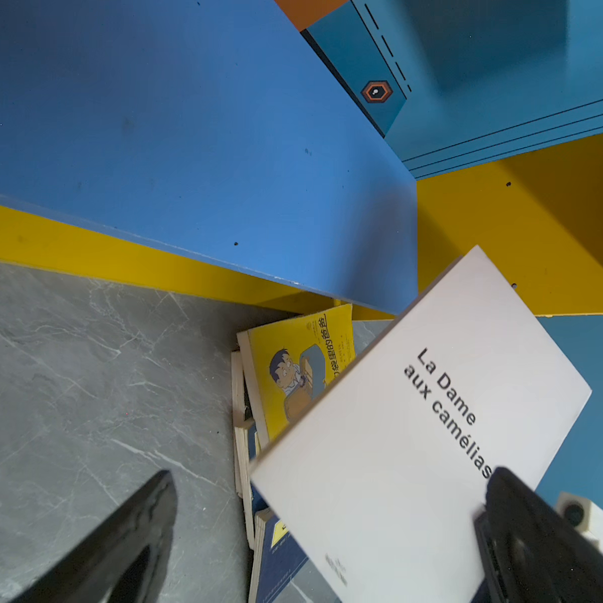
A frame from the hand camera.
<question>Quick one: is the yellow book at (297, 353) right or left of the gripper in the frame?</question>
<answer>left</answer>
<question>To bring the white book at (462, 396) to the yellow book at (297, 353), should the robot move it toward the left or the right side of the image?</question>
<answer>left</answer>
<question>With the camera as the reference point, is the yellow book at (297, 353) closer or farther than the white book at (462, 396)?</question>
<answer>farther</answer>
